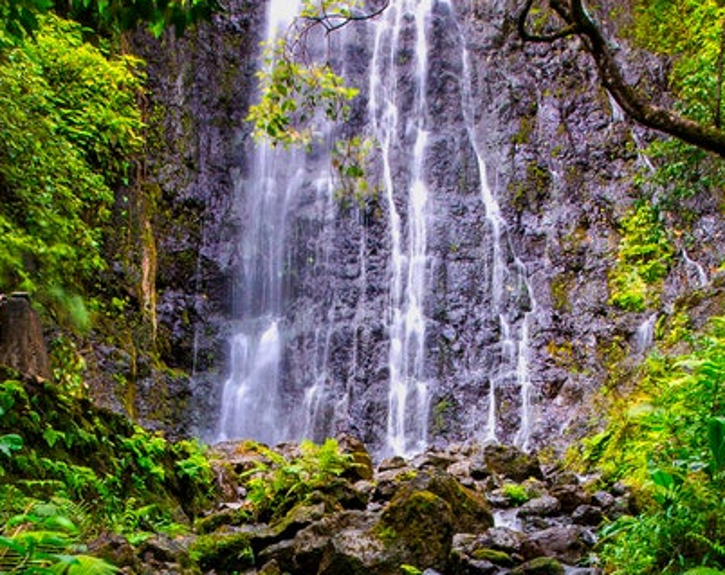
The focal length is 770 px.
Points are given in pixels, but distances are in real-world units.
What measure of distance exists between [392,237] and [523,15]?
1285cm

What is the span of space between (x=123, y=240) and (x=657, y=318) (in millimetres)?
10444

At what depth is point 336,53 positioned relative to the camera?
21.7 metres

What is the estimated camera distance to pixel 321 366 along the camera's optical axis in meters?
18.0

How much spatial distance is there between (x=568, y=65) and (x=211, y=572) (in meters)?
15.9

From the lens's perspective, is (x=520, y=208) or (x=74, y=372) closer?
(x=74, y=372)

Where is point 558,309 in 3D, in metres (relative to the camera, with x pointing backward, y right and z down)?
(-16.33, 4.17, 0.47)

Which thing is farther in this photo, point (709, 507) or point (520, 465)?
point (520, 465)

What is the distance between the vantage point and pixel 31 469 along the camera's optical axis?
4.55 metres

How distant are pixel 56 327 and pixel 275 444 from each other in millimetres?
7896

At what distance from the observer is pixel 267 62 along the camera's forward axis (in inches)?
282

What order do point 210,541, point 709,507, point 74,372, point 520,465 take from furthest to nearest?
point 520,465 → point 74,372 → point 210,541 → point 709,507

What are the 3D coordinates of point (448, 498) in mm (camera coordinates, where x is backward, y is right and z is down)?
(-7519, 854, 2103)

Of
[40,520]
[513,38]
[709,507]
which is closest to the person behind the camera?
[40,520]

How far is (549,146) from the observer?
18263mm

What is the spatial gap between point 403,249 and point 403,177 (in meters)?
2.07

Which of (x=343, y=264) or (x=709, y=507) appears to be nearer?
(x=709, y=507)

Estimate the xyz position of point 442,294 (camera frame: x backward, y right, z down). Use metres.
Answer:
(-17.99, 1.88, 0.19)

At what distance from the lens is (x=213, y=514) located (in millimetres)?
7712

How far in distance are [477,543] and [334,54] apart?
1729 centimetres

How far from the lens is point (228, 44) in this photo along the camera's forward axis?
21513mm

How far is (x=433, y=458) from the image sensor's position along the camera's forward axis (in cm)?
1225

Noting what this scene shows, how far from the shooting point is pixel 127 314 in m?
15.3
